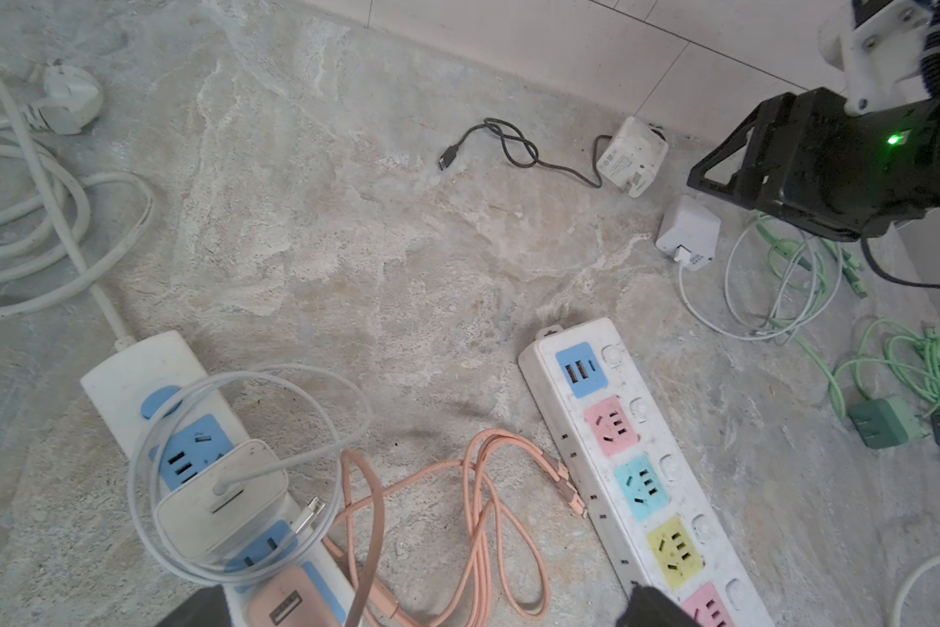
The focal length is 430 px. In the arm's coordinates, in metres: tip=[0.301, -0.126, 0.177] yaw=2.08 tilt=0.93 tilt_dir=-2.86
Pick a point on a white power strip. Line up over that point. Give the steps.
White power strip: pixel (666, 544)
Spot straight below the gripper: (341, 589)
Error right in the image ≈ 0.212 m
Error up in the image ≈ 0.023 m
Image right, in the arm's axes = (cos(yaw), sin(yaw)) = (cos(2.08), sin(2.08)) = (-0.487, 0.873)
Image up, in the arm's axes = (-sin(yaw), cos(yaw)) = (-0.873, -0.487)
Move = error right × image right + error up × image up = 0.212 × (-0.487, 0.873) + 0.023 × (-0.873, -0.487) = (-0.123, 0.174) m
Goal = tip + move = (0.301, -0.126) + (-0.123, 0.174) = (0.178, 0.048) m
Length of the move = √((-0.123)² + 0.174²) = 0.213 m
Already lined up (within 0.02 m)? 0.213 ≥ 0.02, so no
